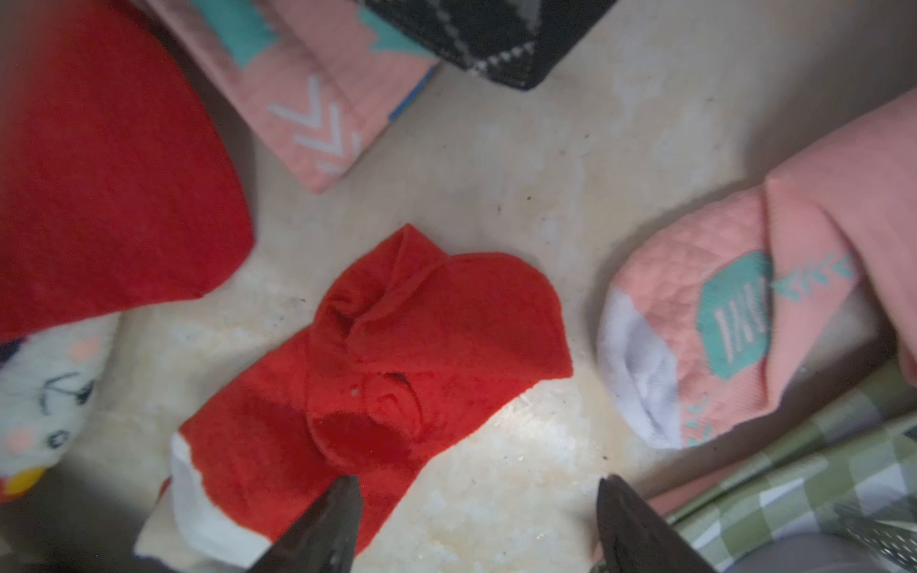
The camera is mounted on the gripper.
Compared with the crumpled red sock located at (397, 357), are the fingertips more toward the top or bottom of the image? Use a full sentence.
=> The fingertips are nearer the bottom of the image than the crumpled red sock located at (397, 357).
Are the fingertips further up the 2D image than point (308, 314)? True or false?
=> False.
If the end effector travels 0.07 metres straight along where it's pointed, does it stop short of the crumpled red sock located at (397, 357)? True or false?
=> false
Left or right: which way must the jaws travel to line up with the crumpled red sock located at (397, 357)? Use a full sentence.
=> The crumpled red sock located at (397, 357) lies to the gripper's left.
